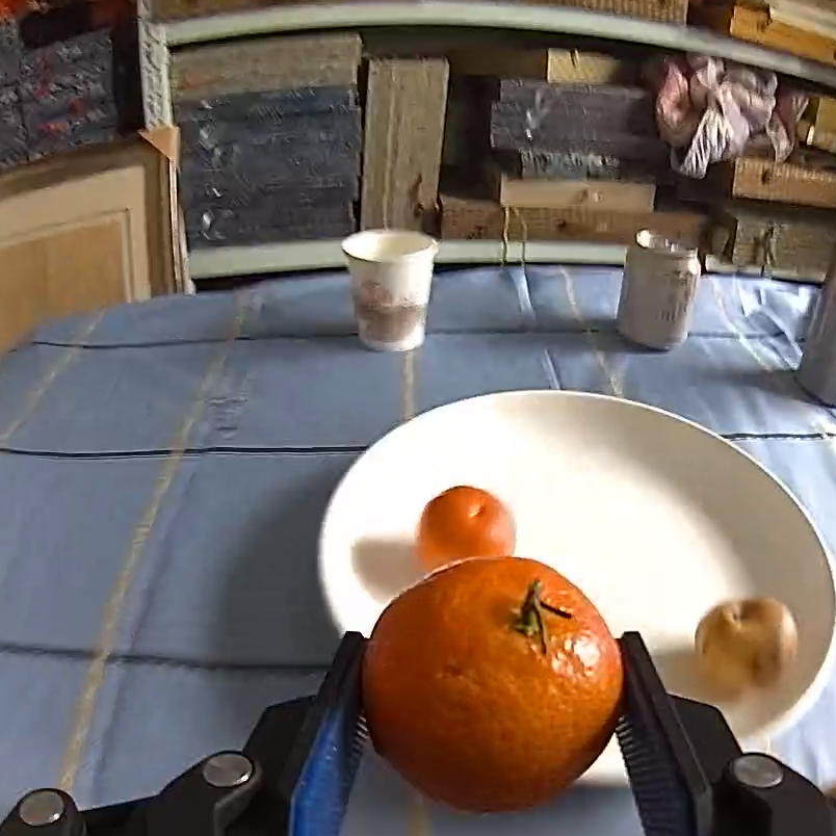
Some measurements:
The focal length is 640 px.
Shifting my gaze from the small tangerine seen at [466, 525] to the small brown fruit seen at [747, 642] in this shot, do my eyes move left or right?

Right.

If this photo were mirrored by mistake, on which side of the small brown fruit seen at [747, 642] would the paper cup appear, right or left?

Right.

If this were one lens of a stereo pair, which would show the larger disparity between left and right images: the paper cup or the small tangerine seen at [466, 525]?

The small tangerine.

